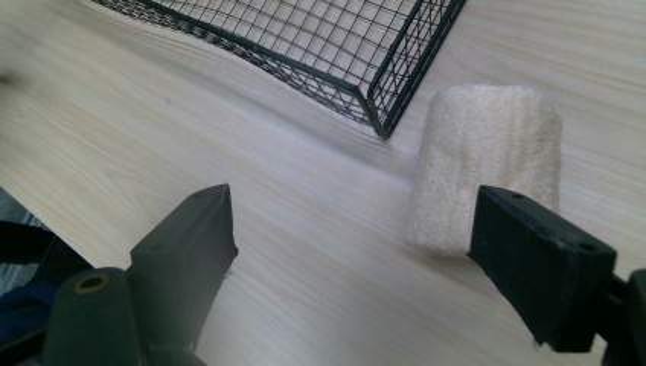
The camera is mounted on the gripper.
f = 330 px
lens-to-pixel (x=497, y=349) distance	17.8 centimeters
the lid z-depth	not visible
pixel (x=159, y=235) z-depth	7.2 centimeters
depth to the roll	14.0 centimeters
